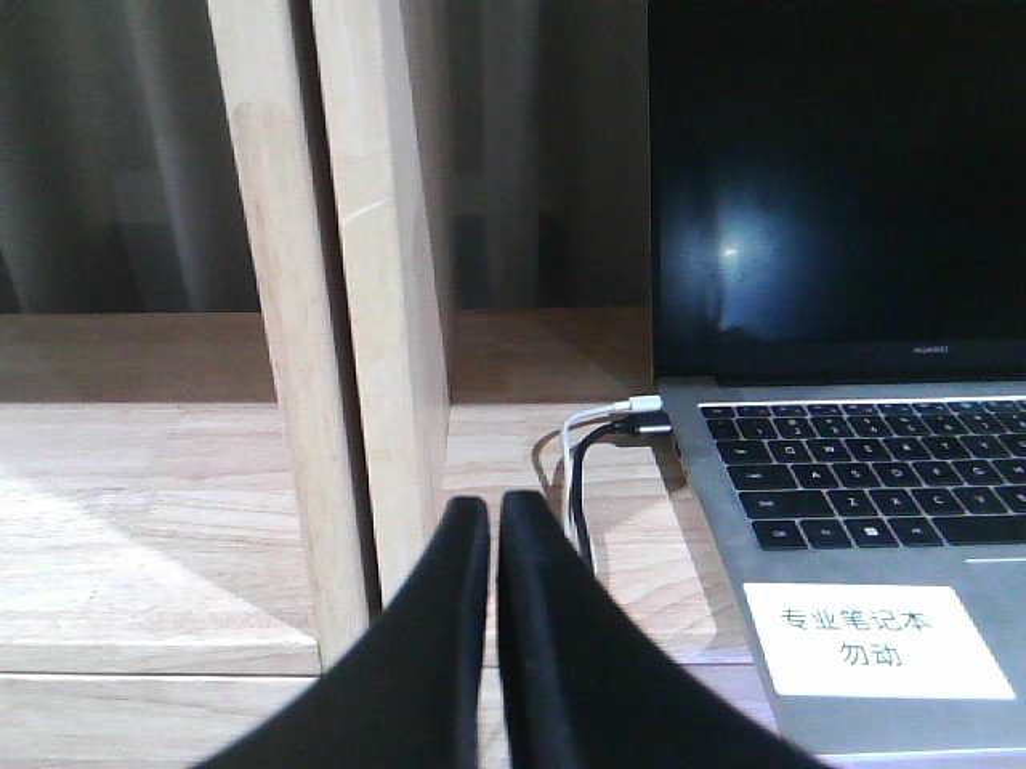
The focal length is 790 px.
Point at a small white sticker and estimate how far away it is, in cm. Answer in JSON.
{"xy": [836, 640], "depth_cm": 28.5}
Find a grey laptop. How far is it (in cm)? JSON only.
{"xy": [839, 140], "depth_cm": 42.7}
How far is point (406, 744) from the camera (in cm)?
6.0
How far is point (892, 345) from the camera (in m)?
0.444
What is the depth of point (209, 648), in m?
0.303
